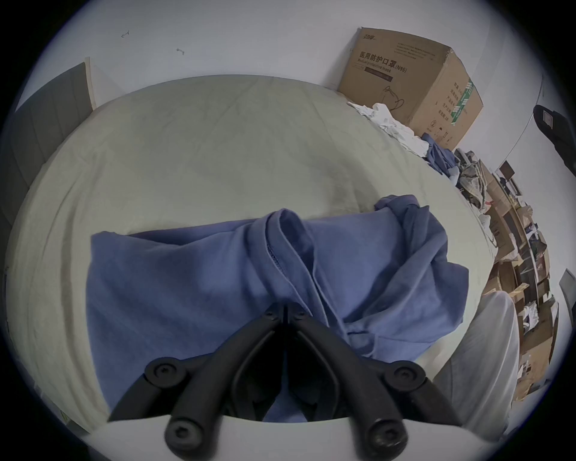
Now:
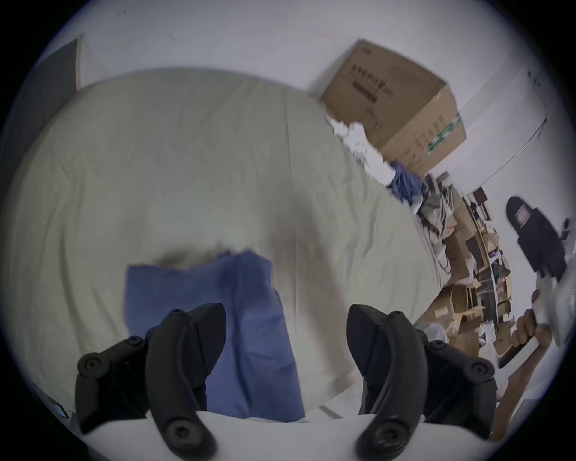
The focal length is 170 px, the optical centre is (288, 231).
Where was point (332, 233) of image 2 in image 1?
[389, 192]
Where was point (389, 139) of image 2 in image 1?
[414, 113]
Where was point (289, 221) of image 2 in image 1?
[342, 176]
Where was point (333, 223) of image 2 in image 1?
[387, 182]
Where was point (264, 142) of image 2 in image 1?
[296, 116]
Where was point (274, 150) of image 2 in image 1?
[309, 121]
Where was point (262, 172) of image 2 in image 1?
[302, 136]
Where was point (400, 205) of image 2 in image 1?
[440, 175]
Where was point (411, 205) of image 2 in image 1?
[450, 177]
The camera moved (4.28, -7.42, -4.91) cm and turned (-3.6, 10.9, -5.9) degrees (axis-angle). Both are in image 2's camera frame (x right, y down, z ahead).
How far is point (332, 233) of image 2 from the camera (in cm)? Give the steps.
In image 1: (389, 192)
Lens distortion: too large to triangulate
Depth by eye ~ 33.2 cm
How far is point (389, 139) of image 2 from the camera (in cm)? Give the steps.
In image 1: (414, 113)
Lens distortion: too large to triangulate
Depth by eye ~ 54.0 cm
